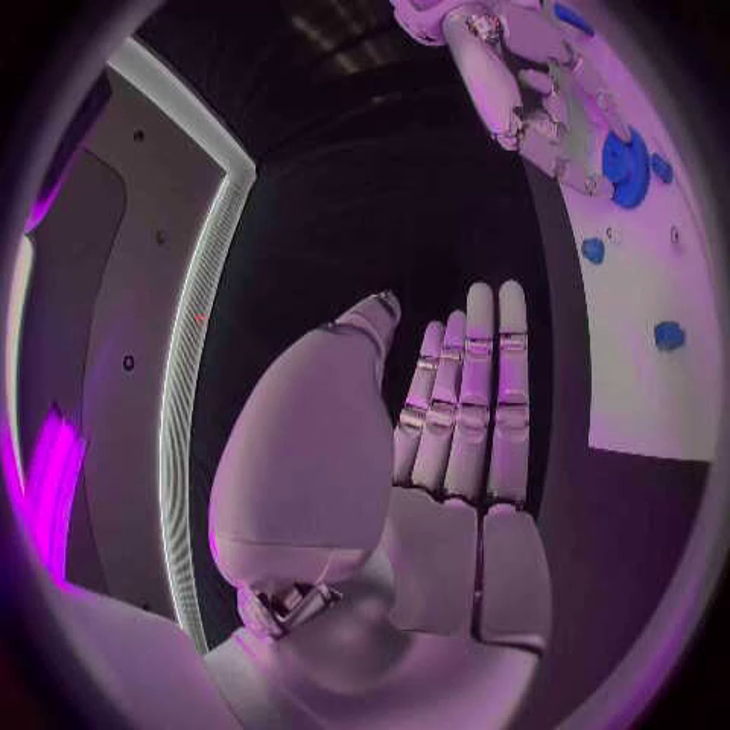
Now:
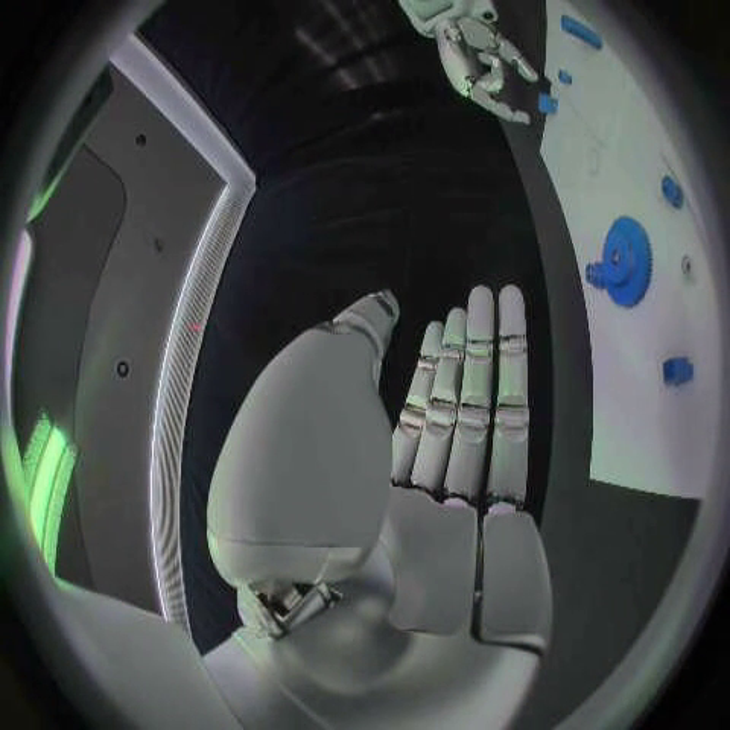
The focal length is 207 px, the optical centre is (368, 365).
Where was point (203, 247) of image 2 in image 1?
[204, 238]
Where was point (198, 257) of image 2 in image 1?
[200, 248]
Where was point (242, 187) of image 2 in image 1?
[242, 176]
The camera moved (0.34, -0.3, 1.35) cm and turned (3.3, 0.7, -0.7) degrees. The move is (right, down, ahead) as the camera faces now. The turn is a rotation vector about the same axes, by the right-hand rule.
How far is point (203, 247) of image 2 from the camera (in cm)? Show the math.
Match in image 1: (204, 238)
Lens distortion: too large to triangulate
Depth by eye: about 89.7 cm
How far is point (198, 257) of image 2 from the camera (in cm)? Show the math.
Match in image 1: (200, 248)
Lens distortion: too large to triangulate
Depth by eye: about 87.7 cm
